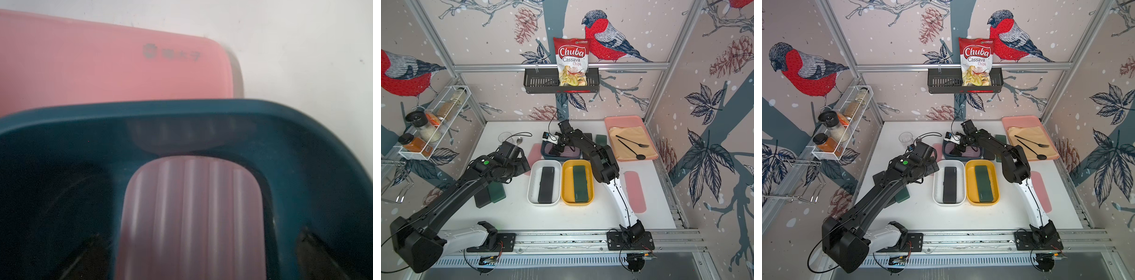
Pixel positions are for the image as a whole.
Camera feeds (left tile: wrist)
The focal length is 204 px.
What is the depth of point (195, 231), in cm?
10.0
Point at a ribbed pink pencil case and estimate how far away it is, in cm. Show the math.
Pixel: (192, 198)
Edge pixels: (120, 232), (263, 232)
Size in pixels = 263 - 120 = 143 px
True size ≈ 7.2 cm
Depth = focal length × true size / size in pixels = 204 × 7.2 / 143 = 10.3 cm
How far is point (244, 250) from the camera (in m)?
0.103
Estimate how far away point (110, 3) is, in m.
0.161
